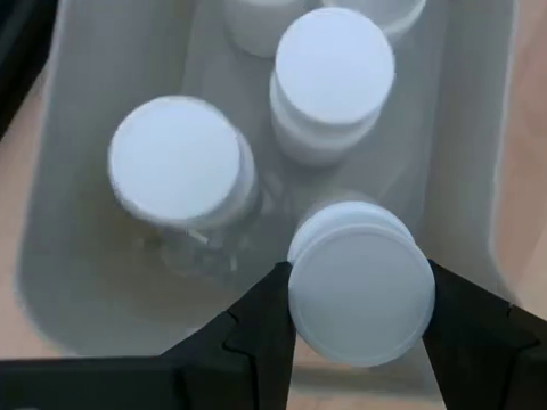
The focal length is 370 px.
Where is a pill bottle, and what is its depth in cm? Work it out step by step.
Position in the image: (360, 289)
Edge pixels: (288, 284), (434, 284)
Apparent span = 434 - 288 = 146 px
Actual span ≈ 3.5 cm
Distance = focal length · actual span / apparent span = 370 · 3.5 / 146 = 8.9 cm
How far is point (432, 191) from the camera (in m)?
0.170
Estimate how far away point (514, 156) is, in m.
0.179
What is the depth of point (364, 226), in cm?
8.4
